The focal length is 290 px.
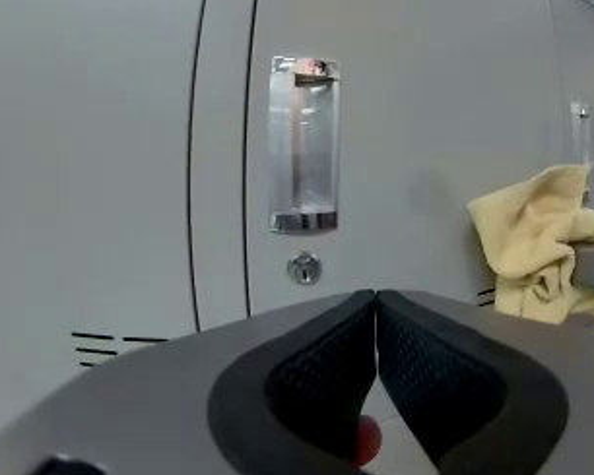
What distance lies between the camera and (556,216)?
146mm

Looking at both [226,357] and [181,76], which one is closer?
[226,357]

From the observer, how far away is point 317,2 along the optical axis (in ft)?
0.480

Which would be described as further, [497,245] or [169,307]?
[169,307]

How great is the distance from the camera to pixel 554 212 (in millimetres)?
150

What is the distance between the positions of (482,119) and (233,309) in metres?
0.221

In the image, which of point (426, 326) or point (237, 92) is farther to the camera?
point (237, 92)

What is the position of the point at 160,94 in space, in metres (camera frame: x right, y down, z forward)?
(-0.081, -0.076, 0.152)

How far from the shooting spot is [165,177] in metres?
0.164

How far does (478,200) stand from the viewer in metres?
0.155

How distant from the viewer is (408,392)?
96 millimetres

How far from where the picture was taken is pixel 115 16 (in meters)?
0.136

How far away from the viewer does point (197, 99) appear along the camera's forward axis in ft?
0.509

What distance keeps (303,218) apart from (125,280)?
0.113 metres

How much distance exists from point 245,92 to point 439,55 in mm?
140

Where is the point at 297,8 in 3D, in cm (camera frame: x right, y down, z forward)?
(-0.6, -13.9, 14.6)

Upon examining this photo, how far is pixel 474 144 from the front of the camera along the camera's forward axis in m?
0.184

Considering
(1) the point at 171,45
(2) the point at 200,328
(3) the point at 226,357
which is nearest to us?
(3) the point at 226,357

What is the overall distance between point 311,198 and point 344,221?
26 mm

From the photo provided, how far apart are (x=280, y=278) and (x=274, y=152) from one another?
0.250 ft

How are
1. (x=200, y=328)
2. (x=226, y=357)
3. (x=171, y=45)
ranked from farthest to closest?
(x=200, y=328)
(x=171, y=45)
(x=226, y=357)

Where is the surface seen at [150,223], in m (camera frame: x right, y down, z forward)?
(-0.084, -0.005, 0.170)

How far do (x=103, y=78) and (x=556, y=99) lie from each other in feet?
1.194
